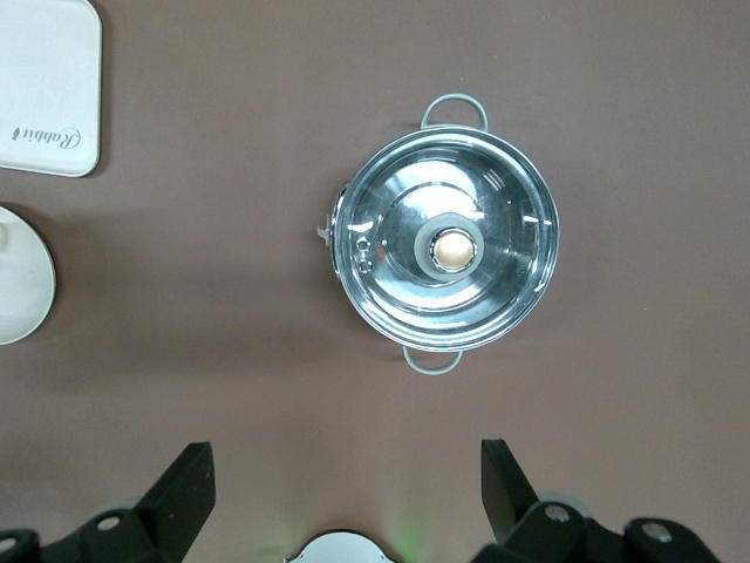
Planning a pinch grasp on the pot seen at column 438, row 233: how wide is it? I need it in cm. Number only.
23.9

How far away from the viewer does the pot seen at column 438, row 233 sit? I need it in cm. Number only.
43.8

